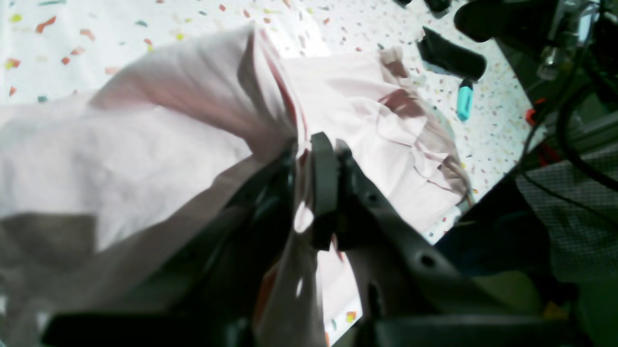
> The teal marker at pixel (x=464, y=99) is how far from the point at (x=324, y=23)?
26.5 cm
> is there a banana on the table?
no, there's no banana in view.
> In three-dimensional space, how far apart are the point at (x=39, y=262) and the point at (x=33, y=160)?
5.9 cm
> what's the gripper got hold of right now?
it's pinching a fold of pale pinkish-white fabric.
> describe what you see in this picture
a black gripper is pinching a piece of pale pinkish cloth spread over a white surface with colorful speckles, with a teal item, some black objects and cables off to the right.
